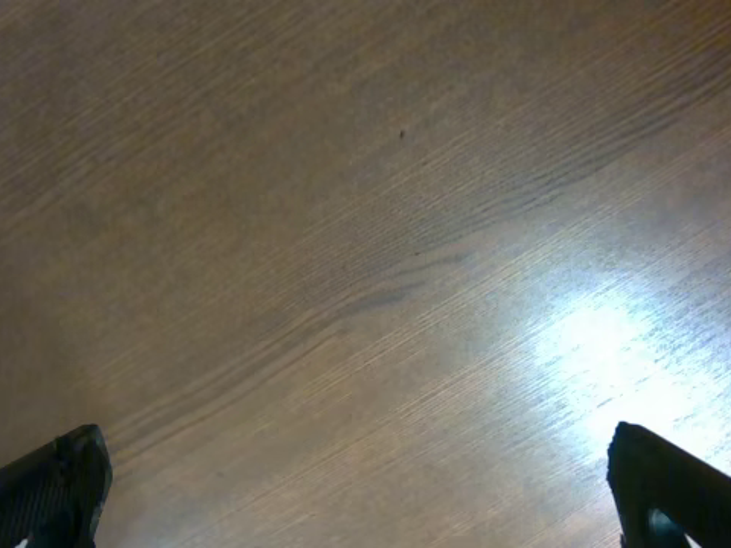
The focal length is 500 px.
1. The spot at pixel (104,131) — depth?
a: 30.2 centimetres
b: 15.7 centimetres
a
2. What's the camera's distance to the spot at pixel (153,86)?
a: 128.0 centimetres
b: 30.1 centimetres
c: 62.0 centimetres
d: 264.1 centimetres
b
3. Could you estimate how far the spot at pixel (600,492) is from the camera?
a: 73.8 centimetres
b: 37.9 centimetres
b
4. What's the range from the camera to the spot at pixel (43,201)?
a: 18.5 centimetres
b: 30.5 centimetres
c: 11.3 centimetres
b
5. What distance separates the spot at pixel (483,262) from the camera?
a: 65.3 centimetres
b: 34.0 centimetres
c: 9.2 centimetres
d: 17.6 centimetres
b
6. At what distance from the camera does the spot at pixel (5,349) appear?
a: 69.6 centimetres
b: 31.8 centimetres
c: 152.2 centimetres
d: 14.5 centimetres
b
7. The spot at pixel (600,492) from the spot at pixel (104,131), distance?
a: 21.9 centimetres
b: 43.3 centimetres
b
